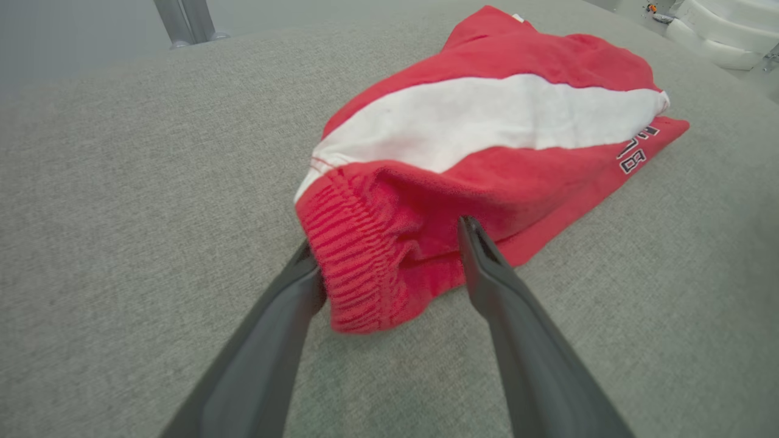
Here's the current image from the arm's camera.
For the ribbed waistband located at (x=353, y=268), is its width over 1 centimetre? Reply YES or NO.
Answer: YES.
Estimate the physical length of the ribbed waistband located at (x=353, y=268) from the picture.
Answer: 5.3 centimetres.
